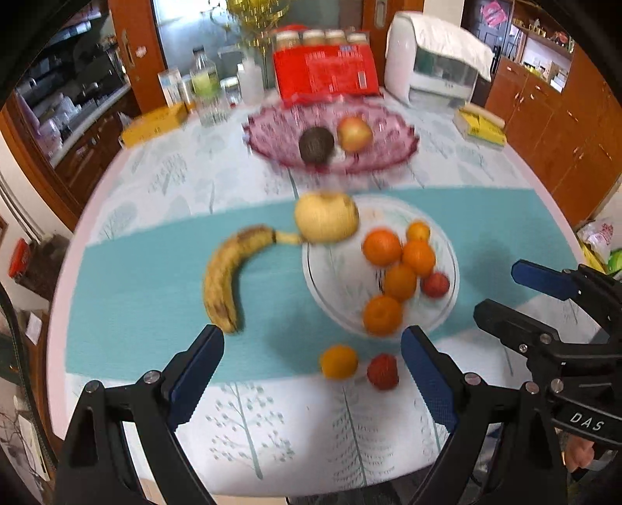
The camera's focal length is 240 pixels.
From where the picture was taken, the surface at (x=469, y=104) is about 40 centimeters away.
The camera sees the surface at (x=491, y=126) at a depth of 41 centimeters.
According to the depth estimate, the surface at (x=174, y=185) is 36 centimeters from the camera.
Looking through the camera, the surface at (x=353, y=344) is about 23 centimeters away.
